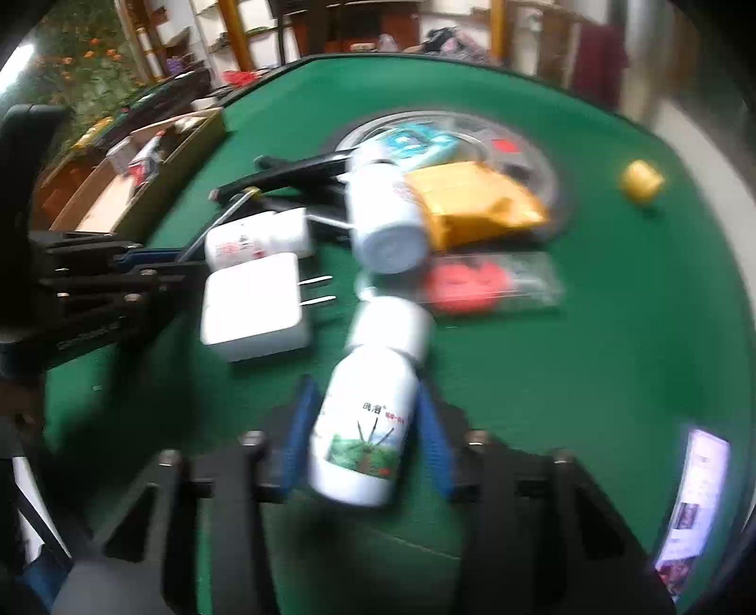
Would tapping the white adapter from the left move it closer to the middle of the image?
yes

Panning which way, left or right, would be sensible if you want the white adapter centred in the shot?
left

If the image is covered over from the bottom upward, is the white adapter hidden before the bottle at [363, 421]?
no

